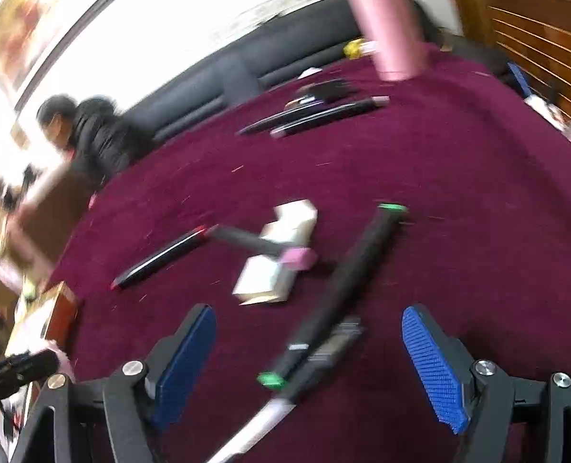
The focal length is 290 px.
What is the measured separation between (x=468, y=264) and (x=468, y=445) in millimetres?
136

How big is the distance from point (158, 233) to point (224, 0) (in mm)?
1441

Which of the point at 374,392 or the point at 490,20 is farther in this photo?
the point at 490,20

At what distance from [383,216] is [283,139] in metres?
0.223

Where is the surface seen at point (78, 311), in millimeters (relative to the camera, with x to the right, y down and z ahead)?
(-312, 118, 349)

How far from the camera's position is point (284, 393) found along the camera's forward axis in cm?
15.2

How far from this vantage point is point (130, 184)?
0.595 m

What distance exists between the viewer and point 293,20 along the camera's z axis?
3.701 ft

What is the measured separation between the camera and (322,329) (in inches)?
6.48

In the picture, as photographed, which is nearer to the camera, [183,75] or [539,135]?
[539,135]

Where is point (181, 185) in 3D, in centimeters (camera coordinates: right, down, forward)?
(-16.2, -7.1, 43.5)

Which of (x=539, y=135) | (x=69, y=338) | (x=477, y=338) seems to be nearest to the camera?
(x=477, y=338)

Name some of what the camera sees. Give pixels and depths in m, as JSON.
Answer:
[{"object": "green-capped marker", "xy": [337, 296], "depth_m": 0.174}]

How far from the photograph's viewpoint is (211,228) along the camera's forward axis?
30.7 cm

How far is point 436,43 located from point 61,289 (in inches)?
56.27

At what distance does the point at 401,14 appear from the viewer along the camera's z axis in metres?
0.285

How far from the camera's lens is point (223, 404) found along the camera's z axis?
6.60 inches

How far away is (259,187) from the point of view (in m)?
0.323
